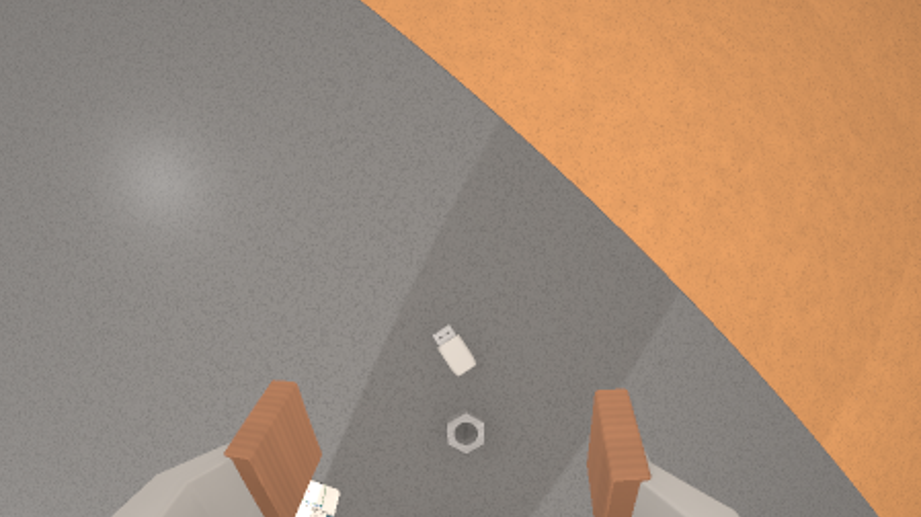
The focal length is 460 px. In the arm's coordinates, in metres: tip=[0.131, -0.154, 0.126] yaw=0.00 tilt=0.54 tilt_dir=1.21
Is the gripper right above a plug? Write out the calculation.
Plug: at (454, 351)
Where the gripper would land: (434, 347)
Error right in the image ≈ 0.014 m
Error up in the image ≈ -0.002 m
Image right, in the arm's axes = (cos(yaw), sin(yaw)) = (cos(0.00), sin(0.00)) = (1.000, 0.000)
Image up, in the arm's axes = (-sin(yaw), cos(yaw)) = (0.000, 1.000)
Move = error right · image right + error up · image up = 0.014 · (1.000, 0.000) + (-0.002) · (0.000, 1.000) = (0.014, -0.002) m
New position = tip + move = (0.131, -0.154) + (0.014, -0.002) = (0.145, -0.156) m
Length of the move = √(0.014² + (-0.002)²) = 0.014 m
Lined up (within 0.02 m)? 0.014 < 0.02, so yes
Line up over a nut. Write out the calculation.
Nut: at (470, 442)
Where the gripper would land: (434, 347)
Error right in the image ≈ 0.024 m
Error up in the image ≈ -0.067 m
Image right, in the arm's axes = (cos(yaw), sin(yaw)) = (cos(0.00), sin(0.00)) = (1.000, 0.000)
Image up, in the arm's axes = (-sin(yaw), cos(yaw)) = (0.000, 1.000)
Move = error right · image right + error up · image up = 0.024 · (1.000, 0.000) + (-0.067) · (0.000, 1.000) = (0.024, -0.067) m
New position = tip + move = (0.131, -0.154) + (0.024, -0.067) = (0.155, -0.221) m
Length of the move = √(0.024² + (-0.067)²) = 0.071 m
Lined up before the move (within 0.02 m)? 0.071 ≥ 0.02, so no
